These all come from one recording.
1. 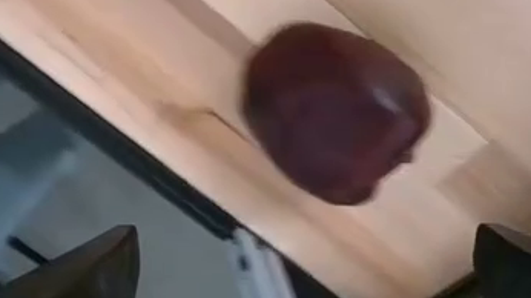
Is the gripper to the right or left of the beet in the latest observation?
Left

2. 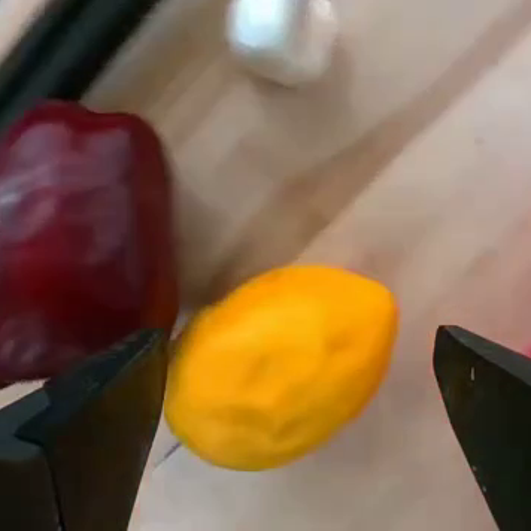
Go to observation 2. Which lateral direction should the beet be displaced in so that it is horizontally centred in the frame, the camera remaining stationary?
Right

